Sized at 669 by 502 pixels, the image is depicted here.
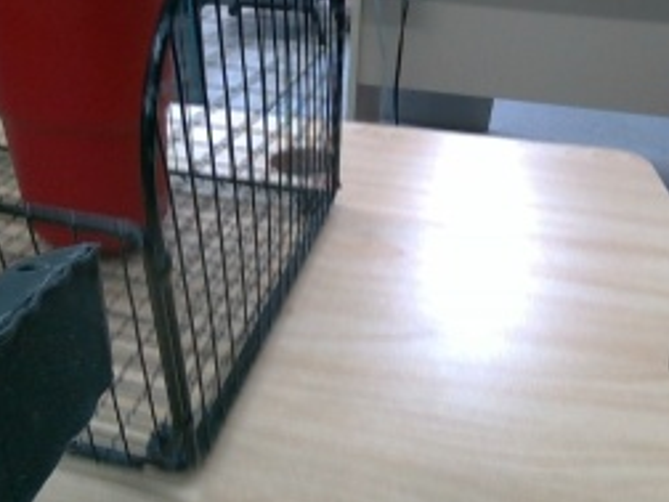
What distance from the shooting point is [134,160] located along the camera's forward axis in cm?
27.0

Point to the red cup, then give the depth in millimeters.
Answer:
(65, 91), 238 millimeters

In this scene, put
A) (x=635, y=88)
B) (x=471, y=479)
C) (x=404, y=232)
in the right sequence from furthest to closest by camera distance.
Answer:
(x=635, y=88), (x=404, y=232), (x=471, y=479)

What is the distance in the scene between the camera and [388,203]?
14.34 inches

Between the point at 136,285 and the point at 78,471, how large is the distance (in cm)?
10.4

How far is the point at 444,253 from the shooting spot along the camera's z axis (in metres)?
0.317

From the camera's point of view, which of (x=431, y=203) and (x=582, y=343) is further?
(x=431, y=203)

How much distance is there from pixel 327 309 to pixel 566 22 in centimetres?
139.4

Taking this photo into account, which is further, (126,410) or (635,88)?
(635,88)

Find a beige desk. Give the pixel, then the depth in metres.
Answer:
(630, 27), 1.374 metres

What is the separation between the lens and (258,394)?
0.757 feet

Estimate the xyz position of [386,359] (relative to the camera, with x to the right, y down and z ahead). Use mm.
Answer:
(22, 46, 248)

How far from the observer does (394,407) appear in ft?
0.742

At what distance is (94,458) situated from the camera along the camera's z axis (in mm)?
199

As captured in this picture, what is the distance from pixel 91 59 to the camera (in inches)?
9.20

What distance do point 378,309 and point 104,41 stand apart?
16.7cm

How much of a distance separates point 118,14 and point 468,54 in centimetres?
138.8

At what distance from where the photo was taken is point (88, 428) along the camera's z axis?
0.209m

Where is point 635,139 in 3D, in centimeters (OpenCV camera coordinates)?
(119.4, -44.2, 224.4)
